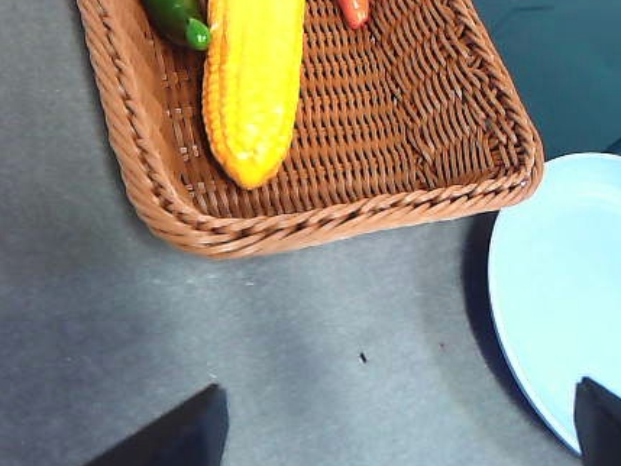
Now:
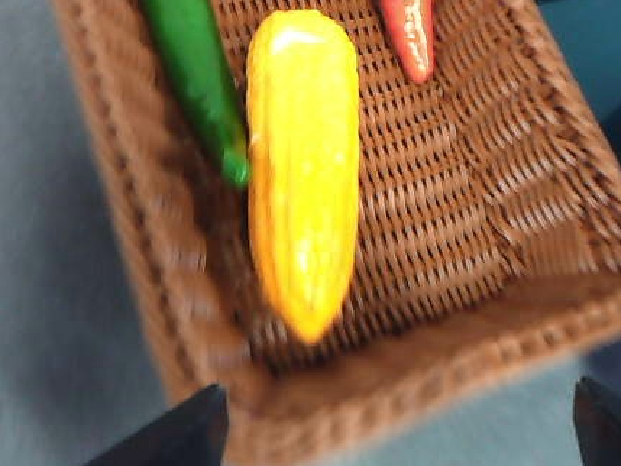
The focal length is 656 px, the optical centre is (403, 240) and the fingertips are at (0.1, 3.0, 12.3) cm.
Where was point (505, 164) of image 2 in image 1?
[425, 92]
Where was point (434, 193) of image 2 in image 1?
[364, 113]
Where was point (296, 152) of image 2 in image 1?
[249, 34]
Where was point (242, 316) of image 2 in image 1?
[188, 180]
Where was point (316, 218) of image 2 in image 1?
[263, 86]
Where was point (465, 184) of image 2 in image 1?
[390, 111]
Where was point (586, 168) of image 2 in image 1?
[490, 89]
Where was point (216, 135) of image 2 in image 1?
[181, 19]
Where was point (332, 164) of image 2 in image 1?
[279, 50]
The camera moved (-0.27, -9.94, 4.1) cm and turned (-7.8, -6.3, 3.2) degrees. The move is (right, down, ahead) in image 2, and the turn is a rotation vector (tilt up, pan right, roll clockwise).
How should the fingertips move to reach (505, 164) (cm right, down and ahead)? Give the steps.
In image 1: (425, 92)
Lens distortion: small
With the camera's turn undone = (425, 92) rotated by (7.8, 6.3, -3.2) degrees = (489, -11)
Parallax in y = -11 - 164 = -175 px
Pixels from centre = -11 - 240 = -251 px
Depth = (focal length * move down - pixels from centre * move ahead) / parallax = (656 * (-9.94) - (-251) * 4.1) / (-175) = (-6520.64 - (-1029.1)) / (-175) = -5491.54 / (-175) = 31.4 cm
Right of the camera = (x - centre x) * depth / focal length = (505 - 403) * 31.4 / 656 = 4.9 cm
Down from the camera = (y - centre y) * depth / focal length = (164 - 240) * 31.4 / 656 = -3.6 cm
From the fingertips = (right, down, depth) - fingertips = (4.9, -3.6, 31.4) - (0.1, 3.0, 12.3) = (4.8, -6.6, 19.1) cm
Between the fingers? no
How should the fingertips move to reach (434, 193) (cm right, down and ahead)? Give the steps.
In image 1: (364, 113)
Lens distortion: small
With the camera's turn undone = (364, 113) rotated by (7.8, 6.3, -3.2) degrees = (426, 18)
Parallax in y = 18 - 193 = -175 px
Pixels from centre = 18 - 240 = -222 px
Depth = (focal length * move down - pixels from centre * move ahead) / parallax = (656 * (-9.94) - (-222) * 4.1) / (-175) = (-6520.64 - (-910.2)) / (-175) = -5610.44 / (-175) = 32.1 cm
Right of the camera = (x - centre x) * depth / focal length = (434 - 403) * 32.1 / 656 = 1.5 cm
Down from the camera = (y - centre y) * depth / focal length = (193 - 240) * 32.1 / 656 = -2.3 cm
From the fingertips = (right, down, depth) - fingertips = (1.5, -2.3, 32.1) - (0.1, 3.0, 12.3) = (1.4, -5.3, 19.8) cm
Between the fingers? no
